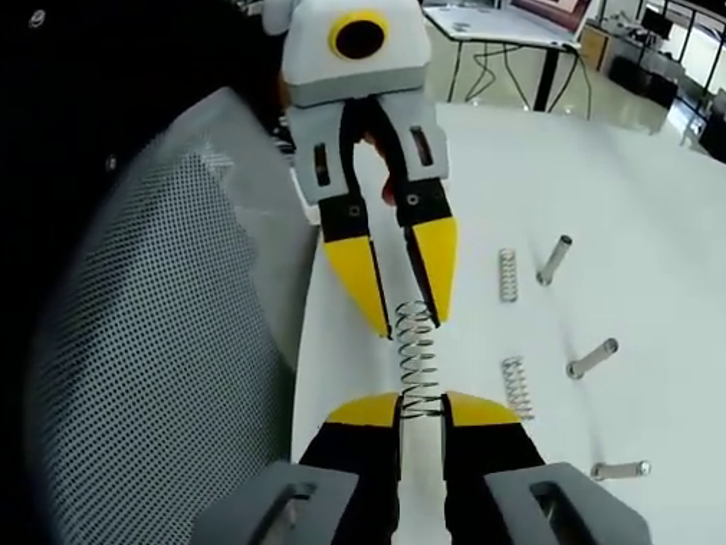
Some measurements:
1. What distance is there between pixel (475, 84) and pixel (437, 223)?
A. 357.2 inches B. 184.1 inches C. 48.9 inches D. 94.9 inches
D
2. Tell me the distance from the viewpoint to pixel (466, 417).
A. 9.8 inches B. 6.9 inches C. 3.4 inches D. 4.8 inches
C
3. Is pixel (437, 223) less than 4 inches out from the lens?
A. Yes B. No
B
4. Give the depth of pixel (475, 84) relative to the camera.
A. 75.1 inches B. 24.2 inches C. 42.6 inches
A
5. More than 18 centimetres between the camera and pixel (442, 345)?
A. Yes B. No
A
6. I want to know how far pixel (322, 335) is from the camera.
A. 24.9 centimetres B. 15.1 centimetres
A
